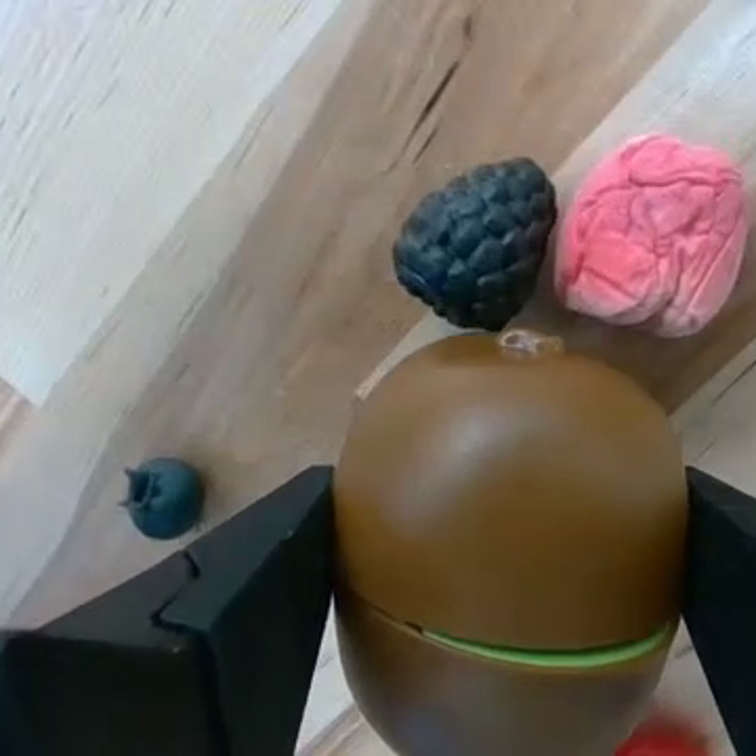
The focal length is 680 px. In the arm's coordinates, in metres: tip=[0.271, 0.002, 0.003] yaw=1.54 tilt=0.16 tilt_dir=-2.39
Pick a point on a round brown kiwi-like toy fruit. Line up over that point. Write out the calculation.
Round brown kiwi-like toy fruit: at (509, 534)
Going straight down, the gripper lands at: (515, 502)
Error right in the image ≈ 0.000 m
Error up in the image ≈ 0.005 m (measured in the arm's xy plane; from this camera angle, the point appears below the landing spot)
Image right, in the arm's axes = (cos(yaw), sin(yaw)) = (cos(1.54), sin(1.54)) = (0.031, 1.000)
Image up, in the arm's axes = (-sin(yaw), cos(yaw)) = (-1.000, 0.031)
Move = error right × image right + error up × image up = 0.000 × (0.031, 1.000) + 0.005 × (-1.000, 0.031) = (-0.005, 0.000) m
Target = tip + move = (0.271, 0.002) + (-0.005, 0.000) = (0.266, 0.002) m
Length of the move = √((-0.005)² + 0.000²) = 0.005 m
Already lined up (within 0.02 m)? 0.005 < 0.02, so yes
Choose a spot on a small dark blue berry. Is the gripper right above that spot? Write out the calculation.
Small dark blue berry: at (164, 498)
Going straight down, the gripper lands at: (515, 502)
Error right in the image ≈ -0.066 m
Error up in the image ≈ -0.006 m
Image right, in the arm's axes = (cos(yaw), sin(yaw)) = (cos(1.54), sin(1.54)) = (0.031, 1.000)
Image up, in the arm's axes = (-sin(yaw), cos(yaw)) = (-1.000, 0.031)
Move = error right × image right + error up × image up = -0.066 × (0.031, 1.000) + (-0.006) × (-1.000, 0.031) = (0.004, -0.066) m
Target = tip + move = (0.271, 0.002) + (0.004, -0.066) = (0.275, -0.064) m
Length of the move = √(0.004² + (-0.066)²) = 0.066 m
Lined up (within 0.02 m)? 0.066 ≥ 0.02, so no
